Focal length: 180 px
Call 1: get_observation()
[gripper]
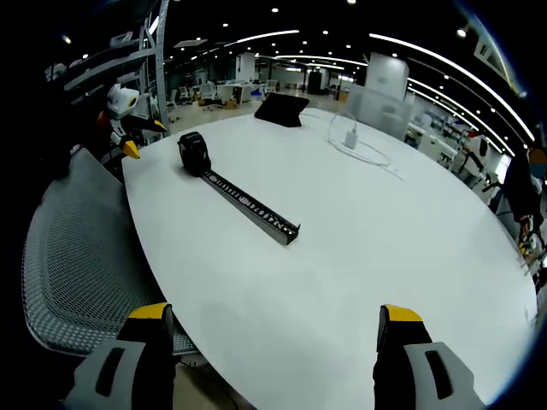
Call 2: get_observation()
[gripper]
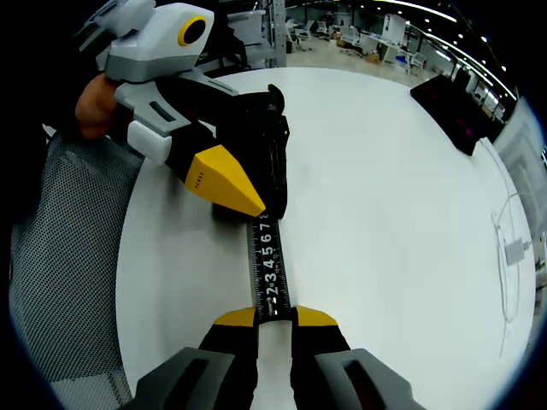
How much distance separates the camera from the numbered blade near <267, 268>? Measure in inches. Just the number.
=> 4.5
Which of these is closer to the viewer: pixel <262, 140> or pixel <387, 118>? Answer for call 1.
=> pixel <262, 140>
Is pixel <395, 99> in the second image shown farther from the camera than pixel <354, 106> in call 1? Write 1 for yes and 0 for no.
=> 0
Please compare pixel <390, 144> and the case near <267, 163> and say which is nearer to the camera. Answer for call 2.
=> case near <267, 163>
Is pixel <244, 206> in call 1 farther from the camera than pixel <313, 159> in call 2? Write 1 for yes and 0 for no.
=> 1
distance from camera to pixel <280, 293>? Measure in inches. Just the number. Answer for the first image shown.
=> 7.2
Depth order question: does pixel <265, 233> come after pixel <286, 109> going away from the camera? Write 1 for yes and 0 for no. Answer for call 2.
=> 0
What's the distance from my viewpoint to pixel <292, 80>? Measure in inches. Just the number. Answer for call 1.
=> 159.9
